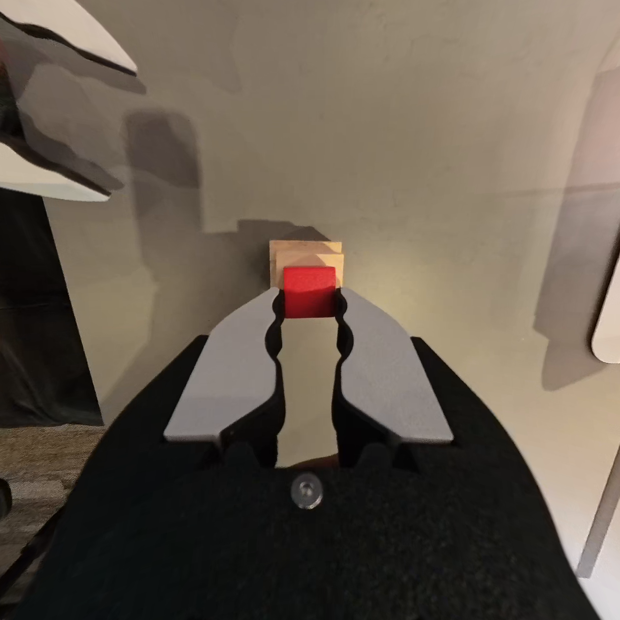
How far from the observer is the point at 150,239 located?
223 millimetres

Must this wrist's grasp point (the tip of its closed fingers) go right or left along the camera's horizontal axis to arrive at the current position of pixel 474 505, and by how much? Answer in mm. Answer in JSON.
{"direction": "right", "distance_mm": 32}

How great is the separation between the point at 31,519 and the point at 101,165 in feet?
6.16

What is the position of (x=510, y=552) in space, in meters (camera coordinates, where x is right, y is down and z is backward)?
(0.033, 0.039, -0.042)

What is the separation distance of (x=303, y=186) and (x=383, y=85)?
9.6 cm

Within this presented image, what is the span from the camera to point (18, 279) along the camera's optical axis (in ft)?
1.11

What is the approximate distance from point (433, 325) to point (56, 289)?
0.48 meters

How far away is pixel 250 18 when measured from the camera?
0.615ft

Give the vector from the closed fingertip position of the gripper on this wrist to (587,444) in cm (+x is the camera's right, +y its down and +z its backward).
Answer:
(32.7, 16.8, -16.2)

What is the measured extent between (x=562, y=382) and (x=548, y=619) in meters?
0.34

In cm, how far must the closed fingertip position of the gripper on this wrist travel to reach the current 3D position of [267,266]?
10.3

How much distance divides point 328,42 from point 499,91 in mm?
139

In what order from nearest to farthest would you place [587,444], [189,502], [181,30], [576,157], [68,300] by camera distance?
[189,502]
[181,30]
[576,157]
[587,444]
[68,300]

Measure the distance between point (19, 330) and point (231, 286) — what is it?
345 mm

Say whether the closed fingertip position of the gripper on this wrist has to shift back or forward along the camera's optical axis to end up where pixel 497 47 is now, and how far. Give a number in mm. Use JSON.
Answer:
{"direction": "forward", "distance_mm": 56}

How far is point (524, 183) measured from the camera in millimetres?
226

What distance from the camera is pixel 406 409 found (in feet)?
0.22

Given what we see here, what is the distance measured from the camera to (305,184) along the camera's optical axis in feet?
0.72

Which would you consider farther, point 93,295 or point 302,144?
point 93,295

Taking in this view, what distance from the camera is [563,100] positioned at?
0.691ft

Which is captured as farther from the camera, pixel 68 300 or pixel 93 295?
pixel 68 300

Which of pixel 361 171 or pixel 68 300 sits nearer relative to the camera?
pixel 361 171

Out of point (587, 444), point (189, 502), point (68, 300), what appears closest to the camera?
point (189, 502)

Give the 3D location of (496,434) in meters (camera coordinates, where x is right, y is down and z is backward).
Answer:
(0.045, 0.030, -0.063)

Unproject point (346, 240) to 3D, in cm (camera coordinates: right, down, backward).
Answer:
(3.2, -6.2, -23.2)

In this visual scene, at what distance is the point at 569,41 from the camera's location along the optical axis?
0.656 ft

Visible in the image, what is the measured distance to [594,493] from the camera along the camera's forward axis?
327mm
